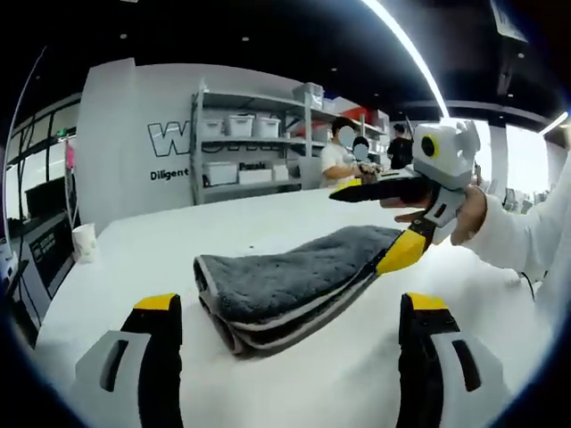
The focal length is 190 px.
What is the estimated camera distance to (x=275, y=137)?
7.321ft

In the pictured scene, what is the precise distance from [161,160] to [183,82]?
1164 millimetres

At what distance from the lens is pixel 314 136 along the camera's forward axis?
3.116 metres

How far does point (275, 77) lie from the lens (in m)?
2.722

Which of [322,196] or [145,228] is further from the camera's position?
[322,196]

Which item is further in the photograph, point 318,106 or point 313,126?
point 313,126

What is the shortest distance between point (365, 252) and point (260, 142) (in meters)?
2.818

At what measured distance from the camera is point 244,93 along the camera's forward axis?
1900mm

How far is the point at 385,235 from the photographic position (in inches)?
12.37

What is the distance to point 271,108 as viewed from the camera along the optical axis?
258.3 cm

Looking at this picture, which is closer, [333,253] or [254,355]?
[254,355]

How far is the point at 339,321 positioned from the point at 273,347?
8.4cm

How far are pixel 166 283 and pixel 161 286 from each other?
0.012 meters

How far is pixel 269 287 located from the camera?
18.4 cm

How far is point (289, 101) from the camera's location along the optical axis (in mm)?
2297

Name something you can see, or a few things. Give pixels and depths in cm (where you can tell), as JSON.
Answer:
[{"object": "white paper cup", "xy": [85, 251]}, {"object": "grey towel", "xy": [285, 286], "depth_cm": 19.0}, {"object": "broad white table", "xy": [268, 232], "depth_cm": 50.1}]

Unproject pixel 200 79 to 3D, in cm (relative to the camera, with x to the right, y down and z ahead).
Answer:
(-127.5, -191.9, 198.3)

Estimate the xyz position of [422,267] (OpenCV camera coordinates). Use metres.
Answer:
(0.254, 0.102, 0.285)
